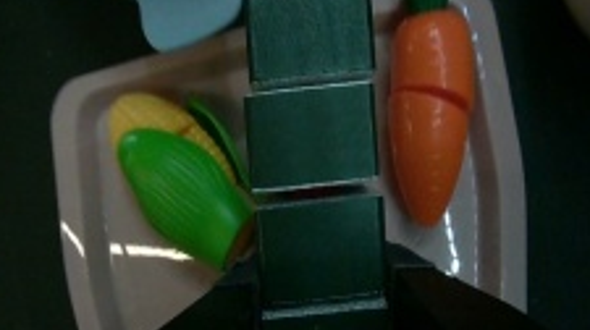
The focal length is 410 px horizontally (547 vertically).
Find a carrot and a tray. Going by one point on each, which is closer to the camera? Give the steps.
Carrot: pixel (433, 79), depth ~ 16.9 cm
Tray: pixel (124, 284), depth ~ 21.4 cm
Compare the depths: 16.9 < 21.4
Closer to the camera: carrot
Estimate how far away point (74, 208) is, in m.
0.203
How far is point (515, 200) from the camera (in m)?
0.195
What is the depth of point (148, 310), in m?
0.214
